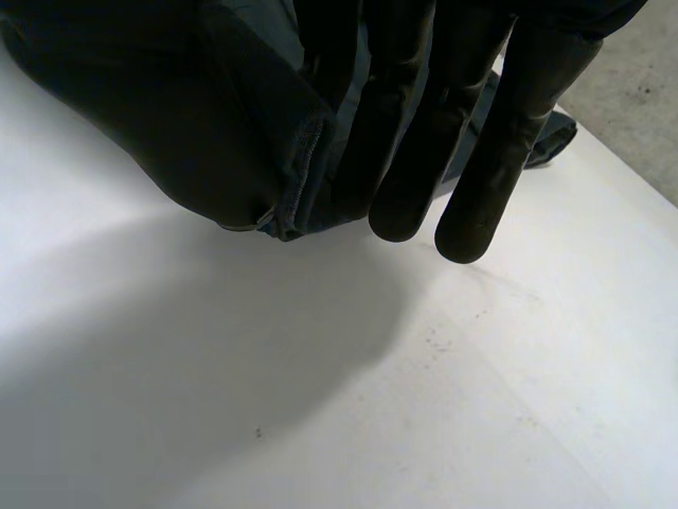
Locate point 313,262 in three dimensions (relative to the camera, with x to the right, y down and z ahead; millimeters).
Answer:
(-9, 4, 166)

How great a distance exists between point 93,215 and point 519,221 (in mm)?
250

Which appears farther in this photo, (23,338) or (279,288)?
(279,288)

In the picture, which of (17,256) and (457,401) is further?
(457,401)

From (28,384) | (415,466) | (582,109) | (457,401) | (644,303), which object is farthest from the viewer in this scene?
(582,109)

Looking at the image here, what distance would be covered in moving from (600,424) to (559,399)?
0.075ft

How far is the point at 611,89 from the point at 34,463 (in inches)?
27.34

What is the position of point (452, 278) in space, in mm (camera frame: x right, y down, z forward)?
(57, 13, 204)

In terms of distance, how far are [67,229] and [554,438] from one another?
0.195 meters

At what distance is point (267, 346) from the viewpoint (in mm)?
134

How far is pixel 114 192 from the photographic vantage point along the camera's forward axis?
0.141 metres

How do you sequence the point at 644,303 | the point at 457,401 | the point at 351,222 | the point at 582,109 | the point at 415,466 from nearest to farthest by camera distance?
the point at 415,466, the point at 457,401, the point at 351,222, the point at 644,303, the point at 582,109

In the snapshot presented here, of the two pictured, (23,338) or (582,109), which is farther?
(582,109)

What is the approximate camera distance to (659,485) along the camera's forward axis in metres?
0.181

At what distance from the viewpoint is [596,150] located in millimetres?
533

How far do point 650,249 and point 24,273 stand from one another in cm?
46.2

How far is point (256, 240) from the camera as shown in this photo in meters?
0.159

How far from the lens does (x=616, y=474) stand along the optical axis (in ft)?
0.566

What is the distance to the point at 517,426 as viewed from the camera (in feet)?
0.536

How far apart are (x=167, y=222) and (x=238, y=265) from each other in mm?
29

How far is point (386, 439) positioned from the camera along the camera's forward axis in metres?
0.134

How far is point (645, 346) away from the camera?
255 mm

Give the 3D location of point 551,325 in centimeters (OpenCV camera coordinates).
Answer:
(11.4, 3.9, 22.0)
